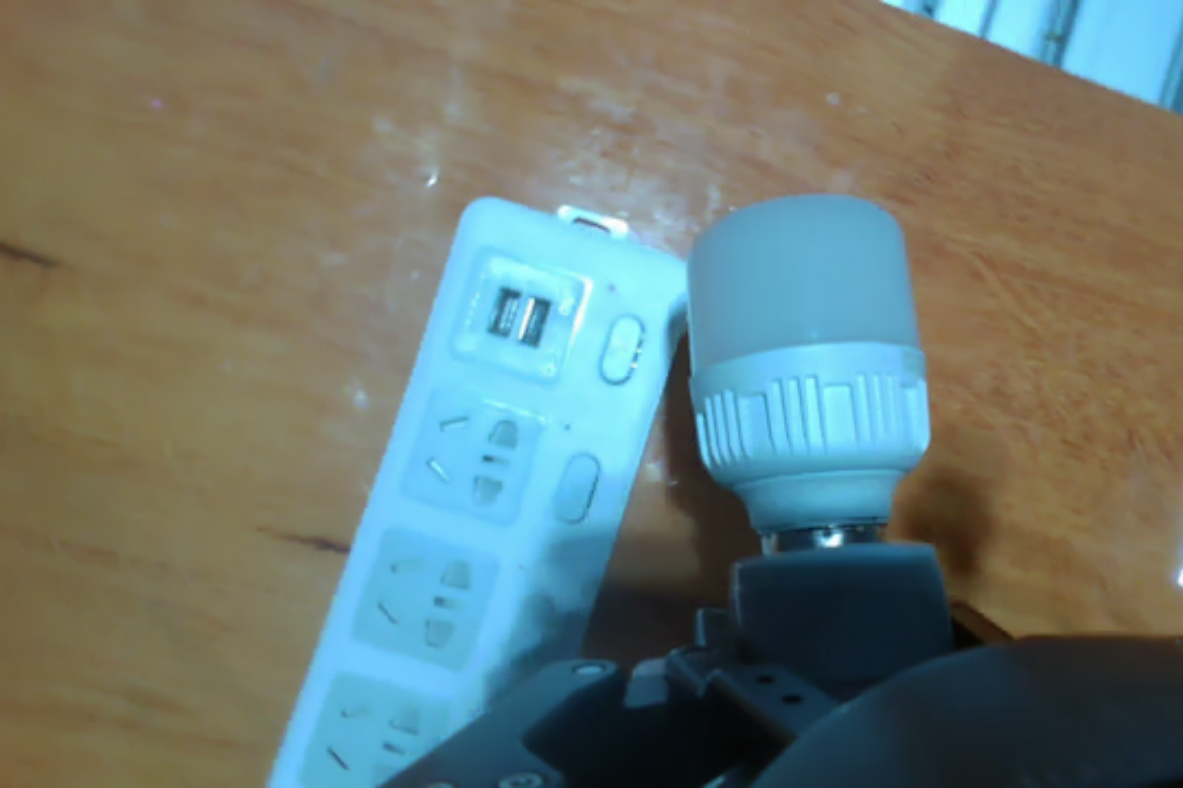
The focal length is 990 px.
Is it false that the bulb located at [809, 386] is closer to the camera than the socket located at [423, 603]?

no

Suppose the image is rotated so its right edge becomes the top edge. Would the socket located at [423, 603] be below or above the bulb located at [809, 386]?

below

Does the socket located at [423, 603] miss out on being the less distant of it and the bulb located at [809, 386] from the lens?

yes

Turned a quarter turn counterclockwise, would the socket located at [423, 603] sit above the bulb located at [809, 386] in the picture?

no

